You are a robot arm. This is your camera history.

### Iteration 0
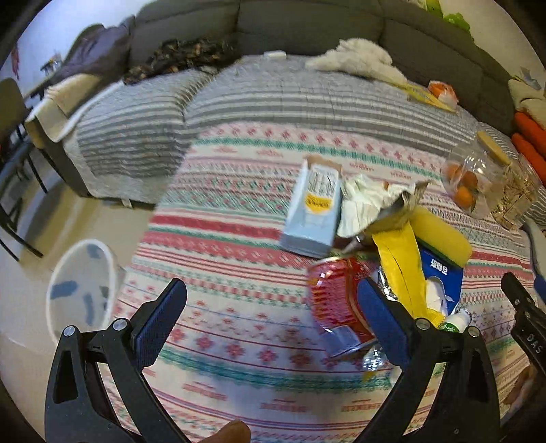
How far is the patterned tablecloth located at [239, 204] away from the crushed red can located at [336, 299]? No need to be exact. roughly 16 cm
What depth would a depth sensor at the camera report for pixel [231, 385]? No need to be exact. roughly 14 cm
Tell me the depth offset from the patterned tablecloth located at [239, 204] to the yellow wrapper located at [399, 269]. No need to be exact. roughly -9 cm

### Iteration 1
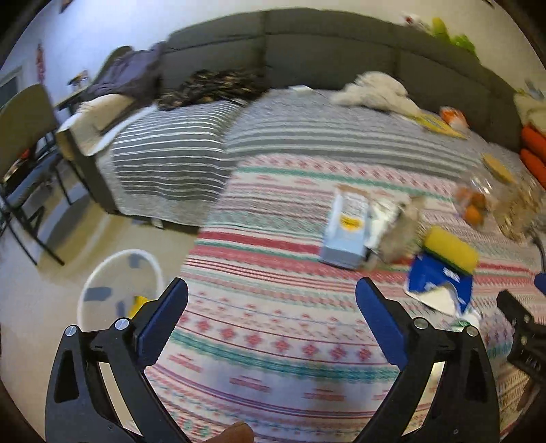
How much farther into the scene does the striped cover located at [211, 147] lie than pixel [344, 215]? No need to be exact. roughly 20 cm

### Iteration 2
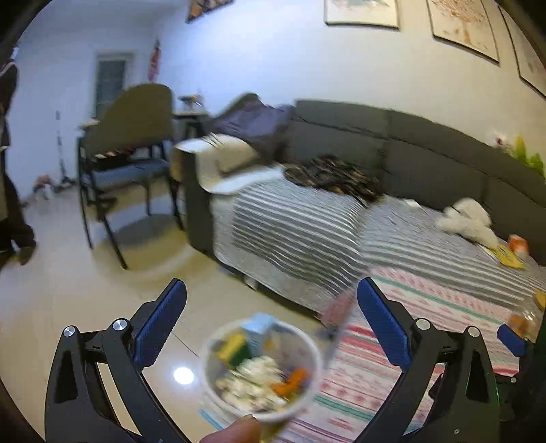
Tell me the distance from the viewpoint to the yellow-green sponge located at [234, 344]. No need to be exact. roughly 31 cm
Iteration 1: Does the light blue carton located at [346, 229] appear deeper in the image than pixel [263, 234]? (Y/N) N

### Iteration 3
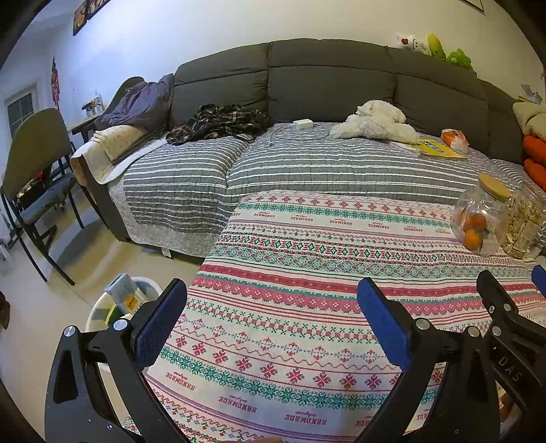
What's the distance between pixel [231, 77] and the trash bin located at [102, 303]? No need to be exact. roughly 100 cm
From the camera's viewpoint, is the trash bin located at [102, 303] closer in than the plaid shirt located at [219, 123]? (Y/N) Y
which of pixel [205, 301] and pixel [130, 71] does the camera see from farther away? pixel [130, 71]
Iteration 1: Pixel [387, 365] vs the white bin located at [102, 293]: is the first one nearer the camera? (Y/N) Y
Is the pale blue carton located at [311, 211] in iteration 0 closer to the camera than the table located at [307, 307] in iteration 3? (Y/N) Y
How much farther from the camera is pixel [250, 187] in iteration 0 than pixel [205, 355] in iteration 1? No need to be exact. 9 cm
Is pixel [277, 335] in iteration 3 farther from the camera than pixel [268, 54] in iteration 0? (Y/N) N
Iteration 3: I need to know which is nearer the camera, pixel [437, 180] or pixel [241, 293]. pixel [241, 293]
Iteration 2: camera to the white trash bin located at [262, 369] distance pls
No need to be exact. roughly 27 cm
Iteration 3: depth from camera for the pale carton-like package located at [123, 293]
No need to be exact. roughly 27 cm
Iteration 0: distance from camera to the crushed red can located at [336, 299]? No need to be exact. roughly 15 cm
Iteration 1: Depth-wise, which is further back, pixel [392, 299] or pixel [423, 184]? pixel [423, 184]
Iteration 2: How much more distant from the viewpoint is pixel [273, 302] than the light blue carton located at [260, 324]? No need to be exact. roughly 45 cm
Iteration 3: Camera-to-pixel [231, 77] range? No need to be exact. roughly 81 cm
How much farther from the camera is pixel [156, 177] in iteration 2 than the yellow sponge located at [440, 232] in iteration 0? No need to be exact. 68 cm
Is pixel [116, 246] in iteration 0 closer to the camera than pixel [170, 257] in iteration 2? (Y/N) Y
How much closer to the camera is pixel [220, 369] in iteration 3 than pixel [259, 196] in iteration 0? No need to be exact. 7 cm
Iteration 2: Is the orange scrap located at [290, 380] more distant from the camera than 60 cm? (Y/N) N
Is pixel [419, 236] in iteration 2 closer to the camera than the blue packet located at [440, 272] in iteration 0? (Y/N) N
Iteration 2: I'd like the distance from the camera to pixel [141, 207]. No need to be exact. roughly 140 cm
